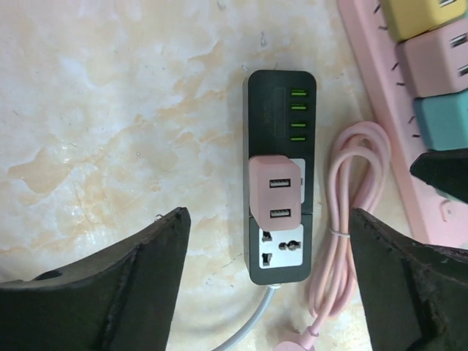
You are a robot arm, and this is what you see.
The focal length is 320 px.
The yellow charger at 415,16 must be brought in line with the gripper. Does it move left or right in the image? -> Left.
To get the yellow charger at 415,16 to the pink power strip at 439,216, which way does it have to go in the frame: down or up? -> Down.
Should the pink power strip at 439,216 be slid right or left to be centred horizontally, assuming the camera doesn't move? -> Left.
